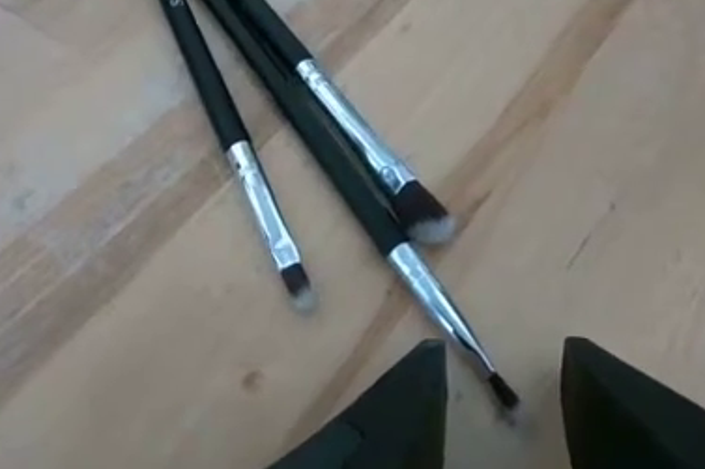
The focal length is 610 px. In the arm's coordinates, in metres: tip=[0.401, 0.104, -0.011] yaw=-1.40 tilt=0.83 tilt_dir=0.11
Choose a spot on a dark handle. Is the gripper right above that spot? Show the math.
Dark handle: at (230, 127)
Where the gripper would land: (496, 360)
Gap right in the image ≈ -0.050 m
Gap up in the image ≈ 0.039 m
Image right, in the arm's axes = (cos(yaw), sin(yaw)) = (cos(-1.40), sin(-1.40)) = (0.170, -0.985)
Image up, in the arm's axes = (-sin(yaw), cos(yaw)) = (0.985, 0.170)
Move = gap right * image right + gap up * image up = -0.050 * (0.170, -0.985) + 0.039 * (0.985, 0.170) = (0.030, 0.056) m
New position = tip + move = (0.401, 0.104) + (0.030, 0.056) = (0.431, 0.160) m
Length of the move = sqrt(0.030^2 + 0.056^2) = 0.064 m
Lined up (within 0.02 m)? 0.064 >= 0.02, so no
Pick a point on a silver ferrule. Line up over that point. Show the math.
Silver ferrule: at (391, 170)
Where the gripper would land: (496, 360)
Gap right in the image ≈ -0.020 m
Gap up in the image ≈ 0.031 m
Image right, in the arm's axes = (cos(yaw), sin(yaw)) = (cos(-1.40), sin(-1.40)) = (0.170, -0.985)
Image up, in the arm's axes = (-sin(yaw), cos(yaw)) = (0.985, 0.170)
Move = gap right * image right + gap up * image up = -0.020 * (0.170, -0.985) + 0.031 * (0.985, 0.170) = (0.027, 0.025) m
New position = tip + move = (0.401, 0.104) + (0.027, 0.025) = (0.428, 0.129) m
Length of the move = sqrt(0.027^2 + 0.025^2) = 0.037 m
Already lined up (within 0.02 m)? 0.037 >= 0.02, so no
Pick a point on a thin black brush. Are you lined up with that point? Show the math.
Thin black brush: at (429, 225)
Where the gripper would land: (496, 360)
Gap right in the image ≈ -0.014 m
Gap up in the image ≈ 0.021 m
Image right, in the arm's axes = (cos(yaw), sin(yaw)) = (cos(-1.40), sin(-1.40)) = (0.170, -0.985)
Image up, in the arm's axes = (-sin(yaw), cos(yaw)) = (0.985, 0.170)
Move = gap right * image right + gap up * image up = -0.014 * (0.170, -0.985) + 0.021 * (0.985, 0.170) = (0.018, 0.017) m
New position = tip + move = (0.401, 0.104) + (0.018, 0.017) = (0.419, 0.121) m
Length of the move = sqrt(0.018^2 + 0.017^2) = 0.025 m
Lined up (within 0.02 m)? 0.025 >= 0.02, so no
